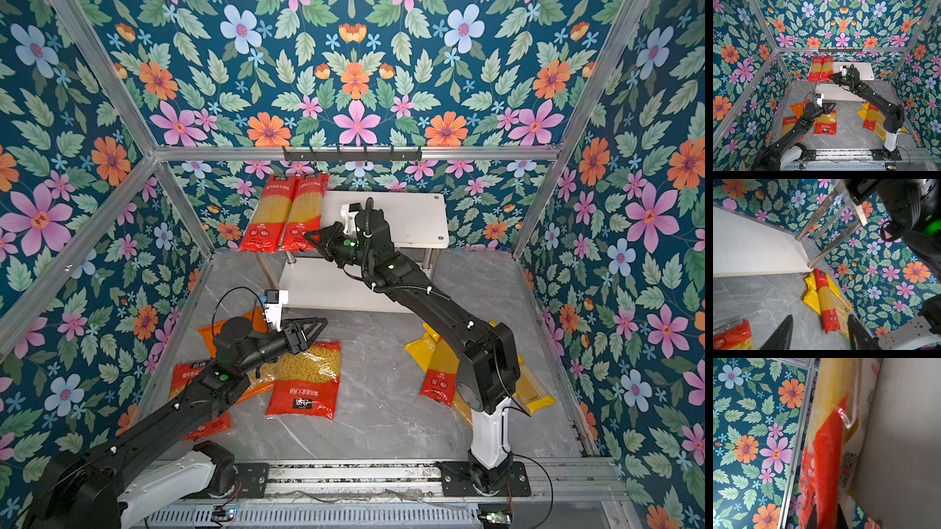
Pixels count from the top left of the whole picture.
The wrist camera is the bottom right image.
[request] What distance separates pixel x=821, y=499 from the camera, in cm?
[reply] 7.5 cm
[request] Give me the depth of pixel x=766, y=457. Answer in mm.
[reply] 563 mm
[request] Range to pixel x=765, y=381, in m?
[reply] 0.538 m
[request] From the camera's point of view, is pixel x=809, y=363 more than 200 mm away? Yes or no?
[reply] yes
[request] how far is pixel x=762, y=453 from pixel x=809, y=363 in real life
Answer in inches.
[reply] 15.4 in
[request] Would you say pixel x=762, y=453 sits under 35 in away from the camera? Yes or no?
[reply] yes
